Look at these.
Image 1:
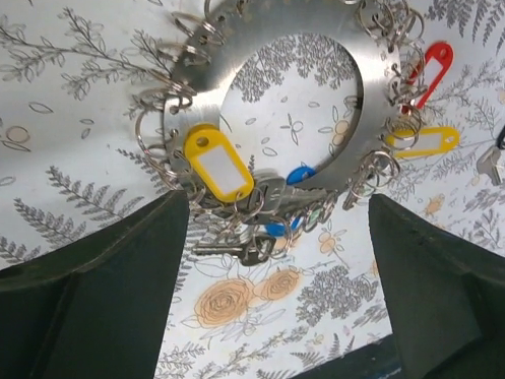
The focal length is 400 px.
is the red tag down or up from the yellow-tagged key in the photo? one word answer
up
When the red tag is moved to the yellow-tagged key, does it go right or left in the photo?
left
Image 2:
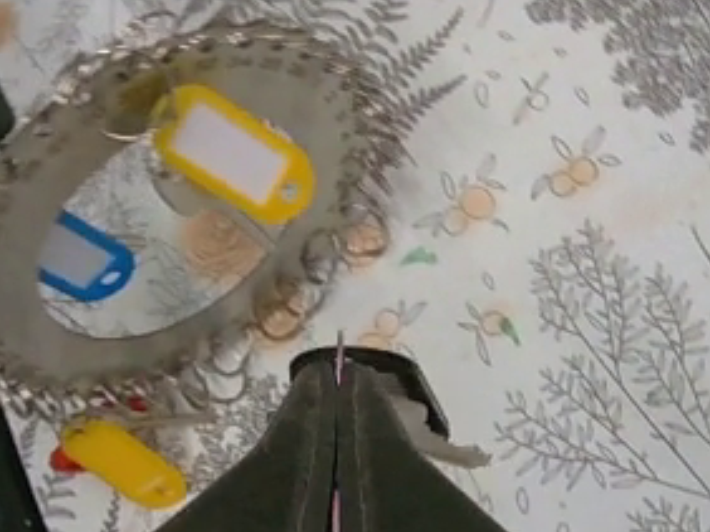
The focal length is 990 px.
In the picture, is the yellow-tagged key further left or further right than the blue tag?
right
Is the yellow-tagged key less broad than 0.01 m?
no
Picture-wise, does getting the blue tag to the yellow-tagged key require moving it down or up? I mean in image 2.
up
